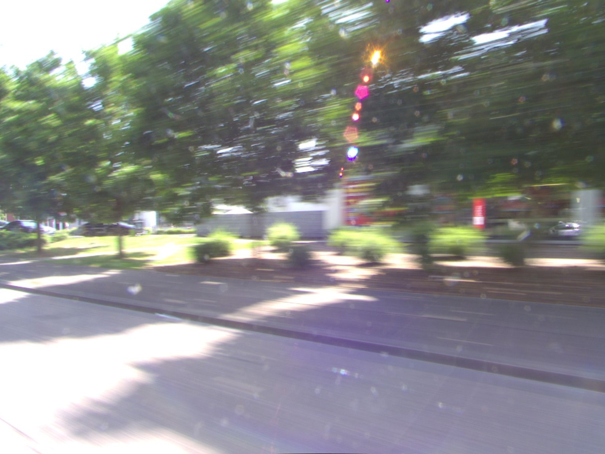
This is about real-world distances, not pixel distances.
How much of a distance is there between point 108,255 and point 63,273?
219 inches

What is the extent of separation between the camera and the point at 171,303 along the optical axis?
24.5 ft

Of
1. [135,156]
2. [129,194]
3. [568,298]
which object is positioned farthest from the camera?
[129,194]

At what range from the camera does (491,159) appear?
5.12m

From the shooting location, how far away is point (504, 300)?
658 cm

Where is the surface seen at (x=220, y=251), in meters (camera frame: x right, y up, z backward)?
(-3.41, -0.96, -15.64)

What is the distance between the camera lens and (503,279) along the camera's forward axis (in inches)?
316

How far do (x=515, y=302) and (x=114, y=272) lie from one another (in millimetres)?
11597

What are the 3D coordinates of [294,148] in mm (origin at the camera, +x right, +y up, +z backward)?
(-194, 1924, -9483)

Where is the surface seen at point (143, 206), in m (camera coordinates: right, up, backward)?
(-6.10, 0.75, -14.69)

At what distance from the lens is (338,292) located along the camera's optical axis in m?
7.95

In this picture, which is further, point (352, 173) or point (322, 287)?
point (322, 287)

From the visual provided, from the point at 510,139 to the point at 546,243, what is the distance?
9242mm

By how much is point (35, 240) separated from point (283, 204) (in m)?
17.0

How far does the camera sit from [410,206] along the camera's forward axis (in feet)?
31.7

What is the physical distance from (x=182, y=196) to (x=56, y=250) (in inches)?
459

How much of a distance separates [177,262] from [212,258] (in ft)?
6.26

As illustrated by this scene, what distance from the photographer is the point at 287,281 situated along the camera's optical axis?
31.4 feet

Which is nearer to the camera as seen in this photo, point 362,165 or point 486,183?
point 486,183

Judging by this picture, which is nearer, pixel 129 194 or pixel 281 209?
pixel 129 194

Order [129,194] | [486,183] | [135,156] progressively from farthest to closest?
[129,194] > [135,156] > [486,183]

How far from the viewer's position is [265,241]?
1968cm

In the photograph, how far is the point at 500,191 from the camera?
10185mm
